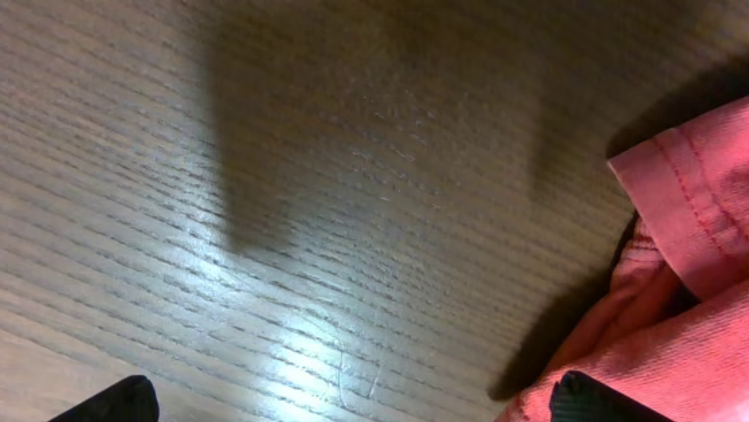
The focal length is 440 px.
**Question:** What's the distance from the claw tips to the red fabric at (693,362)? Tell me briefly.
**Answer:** The red fabric is 90 mm away.

